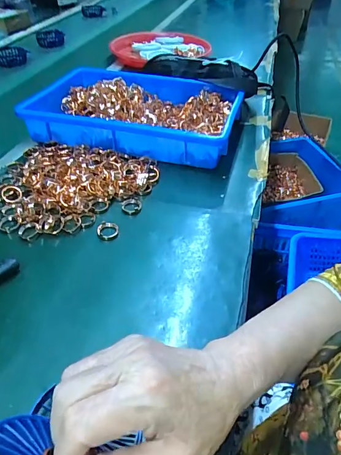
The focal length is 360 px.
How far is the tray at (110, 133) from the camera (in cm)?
65.6
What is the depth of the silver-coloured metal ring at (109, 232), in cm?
46.3
